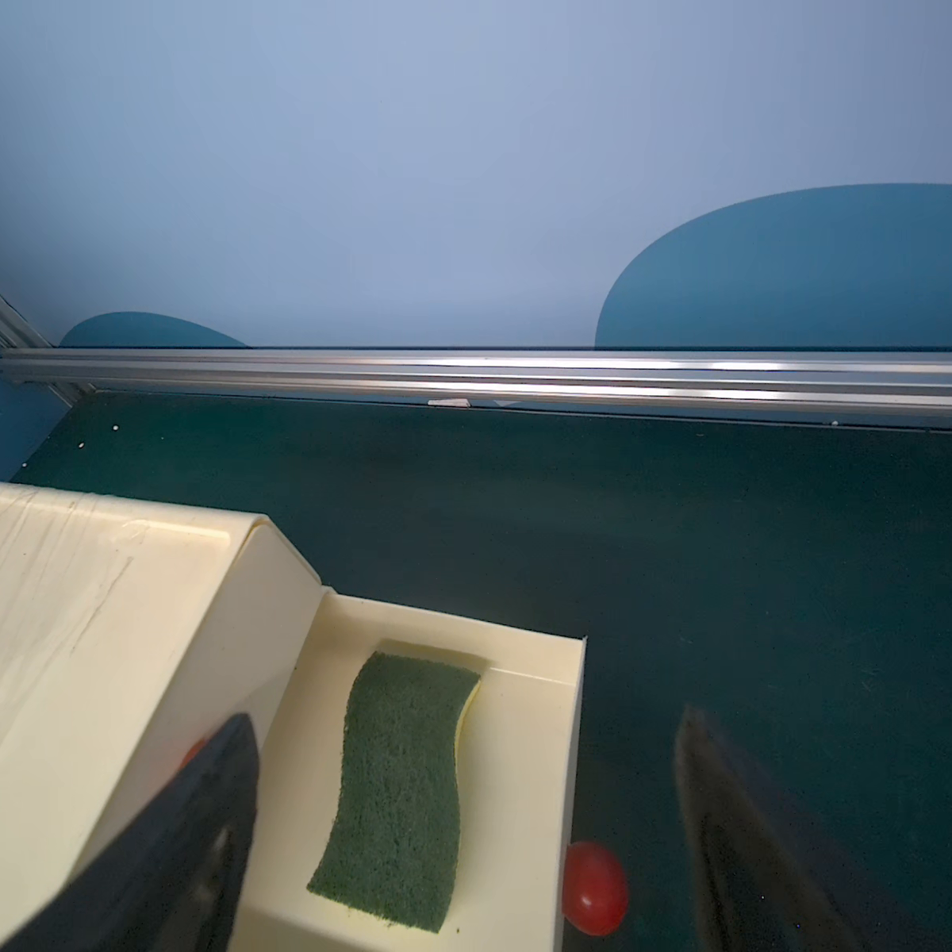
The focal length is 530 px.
[request] Does nudging the sponge on its left side, as the camera sees it, move it farther or closer, relative to the red knob?
[reply] Closer
[request] Put a dot at the midpoint of the sponge and the red knob: is the red knob to the dot's left or right?
[reply] Right
